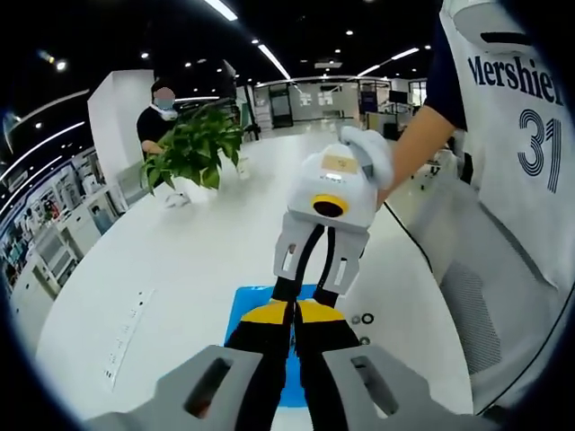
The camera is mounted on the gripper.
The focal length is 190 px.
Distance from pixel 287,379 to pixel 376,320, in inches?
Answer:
roughly 6.0 in
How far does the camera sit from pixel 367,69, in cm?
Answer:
roughly 425.3 cm
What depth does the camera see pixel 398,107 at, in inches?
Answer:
roughly 152.6 in
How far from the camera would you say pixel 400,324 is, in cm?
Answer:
roughly 21.4 cm
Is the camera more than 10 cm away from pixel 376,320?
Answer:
yes
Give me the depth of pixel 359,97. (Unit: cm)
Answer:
roughly 494.5 cm
